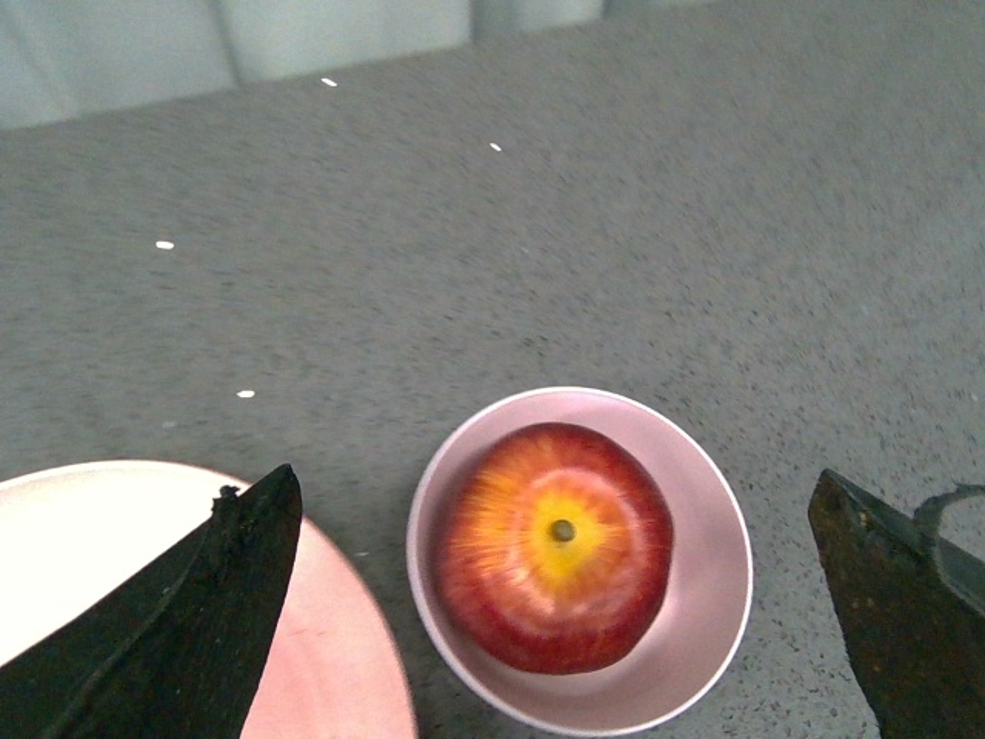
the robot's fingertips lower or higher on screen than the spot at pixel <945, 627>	higher
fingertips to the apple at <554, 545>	92 mm
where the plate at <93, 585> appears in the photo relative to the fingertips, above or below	below
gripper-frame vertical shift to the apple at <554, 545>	71 mm down
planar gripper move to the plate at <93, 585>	158 mm to the left / 112 mm down
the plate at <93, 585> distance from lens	225 mm
